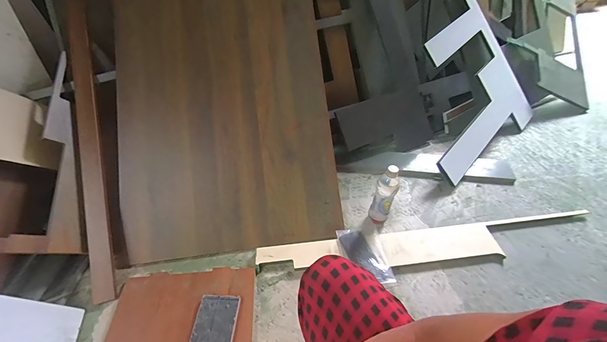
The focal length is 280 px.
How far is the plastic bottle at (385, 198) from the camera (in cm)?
83.3
